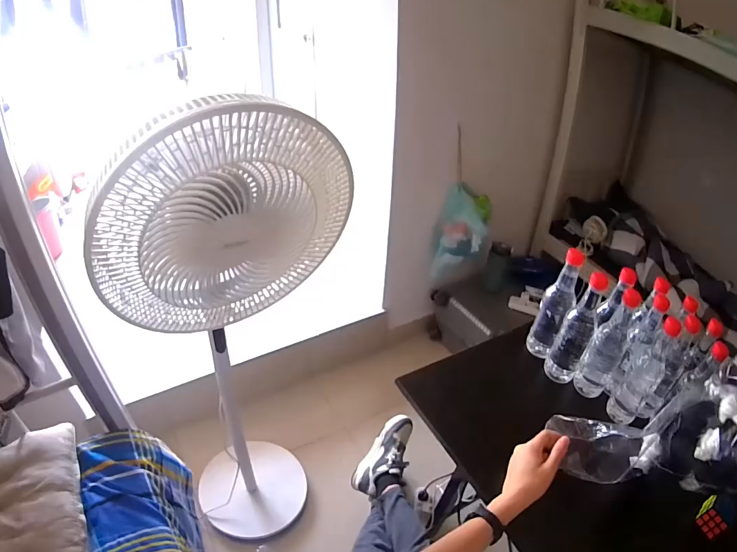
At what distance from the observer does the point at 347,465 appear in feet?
4.399

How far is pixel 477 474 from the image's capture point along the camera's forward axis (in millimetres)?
601

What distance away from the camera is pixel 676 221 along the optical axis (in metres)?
1.911

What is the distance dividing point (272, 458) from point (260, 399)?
0.291 meters

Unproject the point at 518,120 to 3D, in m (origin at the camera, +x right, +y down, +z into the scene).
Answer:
(0.577, -0.610, 1.482)

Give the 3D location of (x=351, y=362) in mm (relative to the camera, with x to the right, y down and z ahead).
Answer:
(-65, 347, 1685)

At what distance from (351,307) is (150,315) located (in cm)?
117.0

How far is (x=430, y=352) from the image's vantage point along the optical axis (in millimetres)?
1845

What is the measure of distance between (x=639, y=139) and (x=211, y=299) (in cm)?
249.2

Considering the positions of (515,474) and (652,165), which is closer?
(515,474)

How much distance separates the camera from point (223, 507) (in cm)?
114.2

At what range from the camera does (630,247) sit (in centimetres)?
165.2

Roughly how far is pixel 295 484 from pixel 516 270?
125.0cm

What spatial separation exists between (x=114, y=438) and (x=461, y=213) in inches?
52.29

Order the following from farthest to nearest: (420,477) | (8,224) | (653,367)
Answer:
(420,477) → (653,367) → (8,224)

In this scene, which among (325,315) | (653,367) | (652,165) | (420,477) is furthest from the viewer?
(652,165)

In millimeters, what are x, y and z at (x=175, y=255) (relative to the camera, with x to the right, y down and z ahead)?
(-249, -33, 516)

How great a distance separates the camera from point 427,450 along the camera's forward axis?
3.968 ft

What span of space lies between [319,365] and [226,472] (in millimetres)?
621

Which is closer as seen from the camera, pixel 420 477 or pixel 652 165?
pixel 420 477

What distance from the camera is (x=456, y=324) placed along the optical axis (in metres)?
1.643

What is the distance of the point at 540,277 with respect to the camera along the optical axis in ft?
6.015
